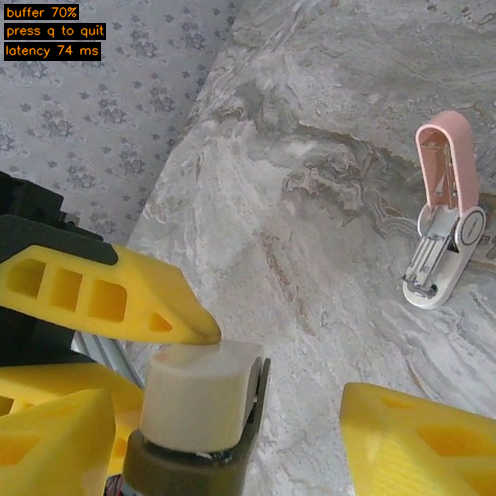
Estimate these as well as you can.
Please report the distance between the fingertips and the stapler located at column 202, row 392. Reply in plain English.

0.016 metres.

